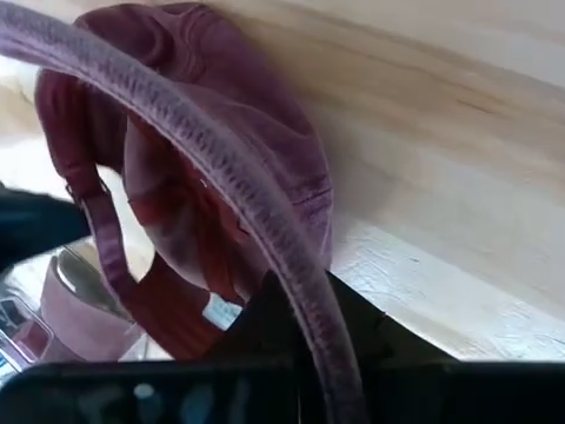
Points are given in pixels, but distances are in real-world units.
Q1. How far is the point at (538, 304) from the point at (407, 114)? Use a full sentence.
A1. In the real scene, the point at (538, 304) and the point at (407, 114) are separated by 91mm, point to point.

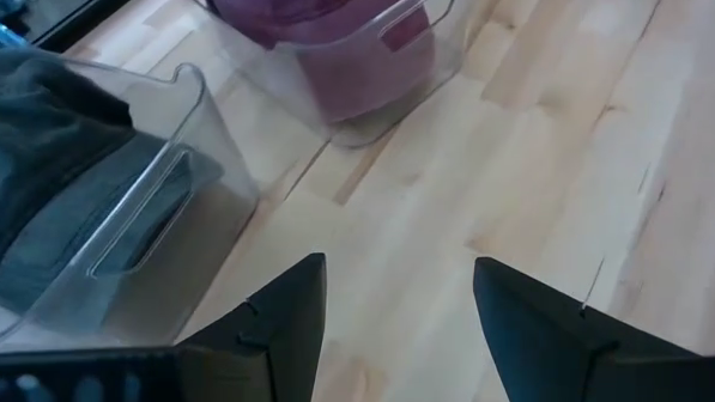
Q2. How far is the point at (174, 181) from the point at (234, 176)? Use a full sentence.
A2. In the real scene, the point at (174, 181) and the point at (234, 176) are separated by 62mm, point to point.

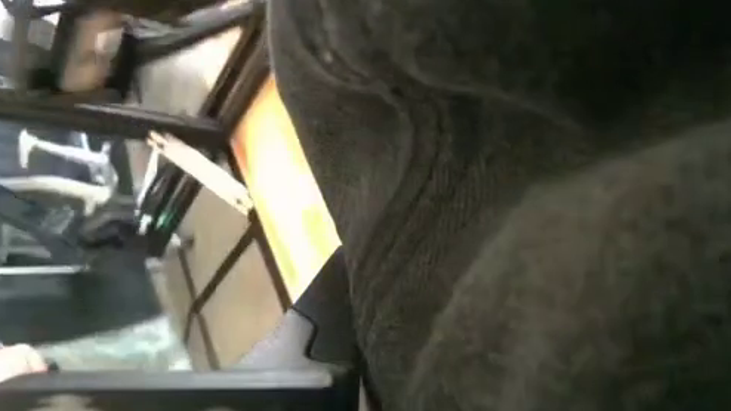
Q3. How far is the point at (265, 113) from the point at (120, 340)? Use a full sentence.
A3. In the real scene, the point at (265, 113) and the point at (120, 340) are separated by 2067mm, point to point.

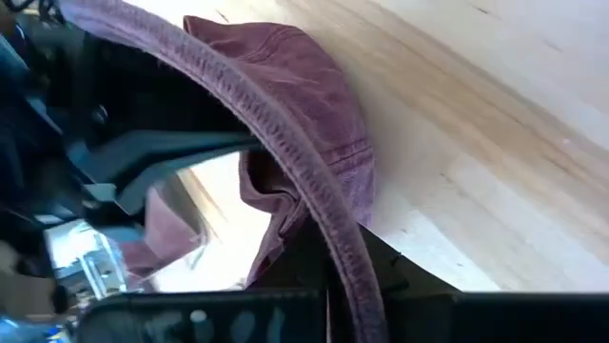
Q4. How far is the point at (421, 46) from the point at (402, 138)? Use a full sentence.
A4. In the real scene, the point at (421, 46) and the point at (402, 138) are separated by 48mm, point to point.

